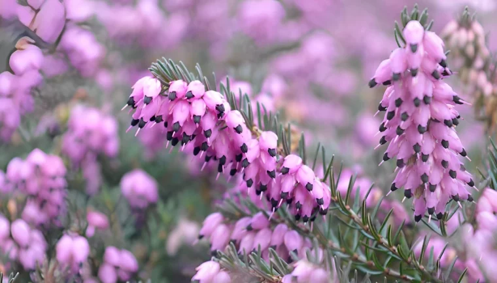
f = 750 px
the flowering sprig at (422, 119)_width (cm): 2
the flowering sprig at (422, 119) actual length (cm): 5
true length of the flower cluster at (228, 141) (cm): 6
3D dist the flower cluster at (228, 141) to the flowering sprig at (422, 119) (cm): 5
